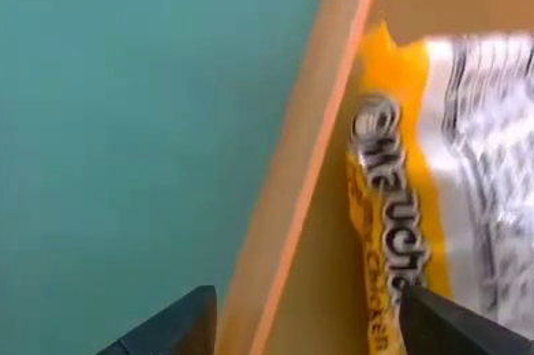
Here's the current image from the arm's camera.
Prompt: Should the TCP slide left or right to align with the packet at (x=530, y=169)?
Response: right

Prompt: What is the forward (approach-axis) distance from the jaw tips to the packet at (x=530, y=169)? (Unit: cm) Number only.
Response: 0.7

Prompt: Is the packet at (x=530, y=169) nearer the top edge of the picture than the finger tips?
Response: yes

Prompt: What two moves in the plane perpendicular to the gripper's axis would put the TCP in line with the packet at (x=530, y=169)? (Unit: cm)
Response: 4.9 right, 3.4 up

